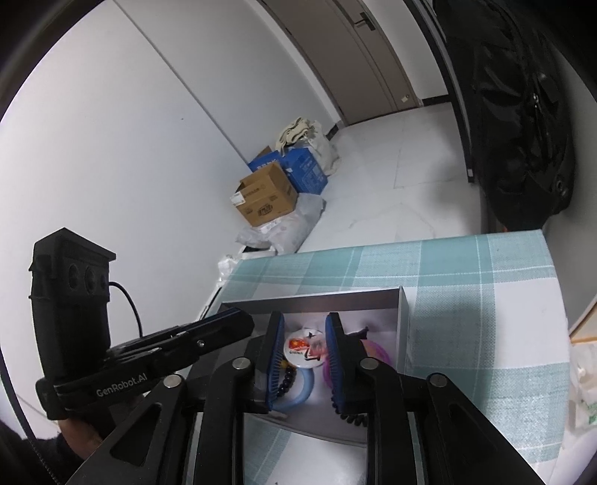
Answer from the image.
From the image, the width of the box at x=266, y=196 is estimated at 29 cm.
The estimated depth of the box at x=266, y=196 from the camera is 105 cm.
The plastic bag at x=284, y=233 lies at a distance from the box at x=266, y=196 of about 20 cm.
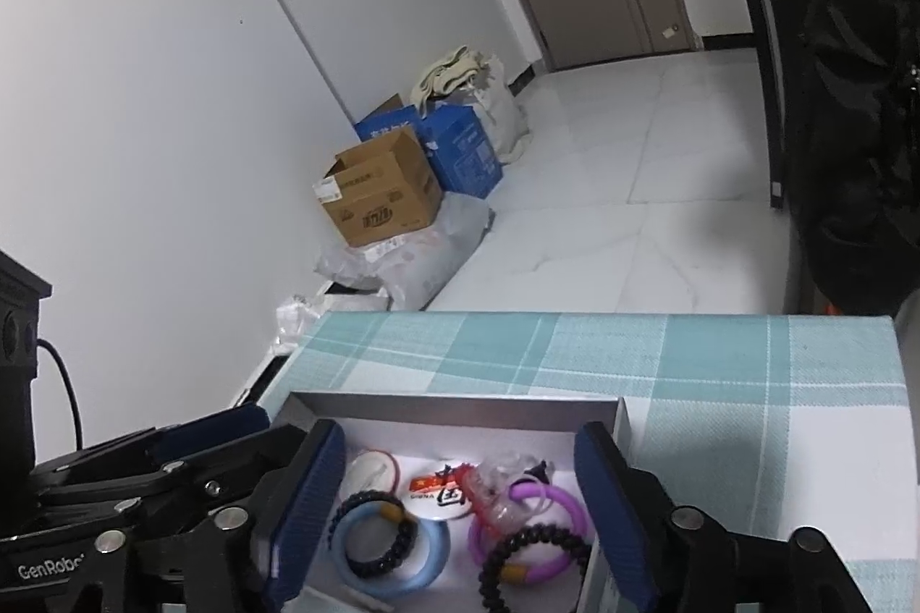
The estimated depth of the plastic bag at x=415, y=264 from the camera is 104 cm.
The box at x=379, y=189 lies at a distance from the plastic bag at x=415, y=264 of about 21 cm.
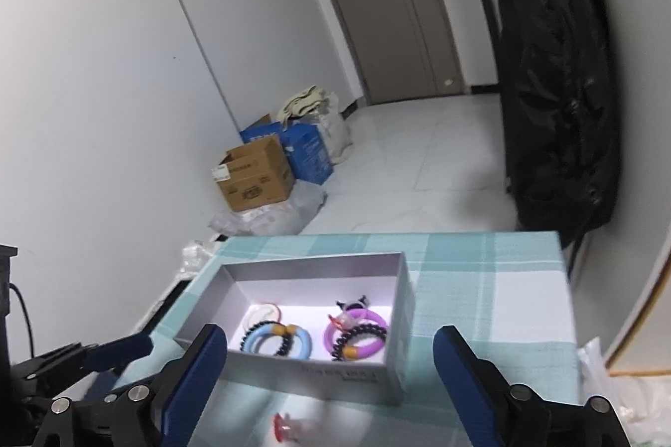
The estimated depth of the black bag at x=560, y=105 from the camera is 26 cm.
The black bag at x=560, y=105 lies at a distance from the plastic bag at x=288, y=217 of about 98 cm.
